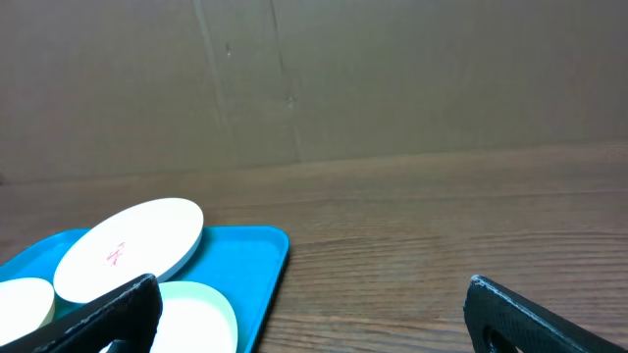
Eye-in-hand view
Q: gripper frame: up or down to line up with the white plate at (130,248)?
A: down
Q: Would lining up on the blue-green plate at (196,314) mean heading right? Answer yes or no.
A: No.
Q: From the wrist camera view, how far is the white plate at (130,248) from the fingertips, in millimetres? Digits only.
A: 427
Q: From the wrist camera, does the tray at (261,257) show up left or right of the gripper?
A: left
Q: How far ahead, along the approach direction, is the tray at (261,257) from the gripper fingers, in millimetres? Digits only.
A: 241
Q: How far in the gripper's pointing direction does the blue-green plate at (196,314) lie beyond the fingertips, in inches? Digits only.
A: 6.3
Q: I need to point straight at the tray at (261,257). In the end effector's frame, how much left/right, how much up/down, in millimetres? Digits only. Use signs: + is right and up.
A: (-63, -182)
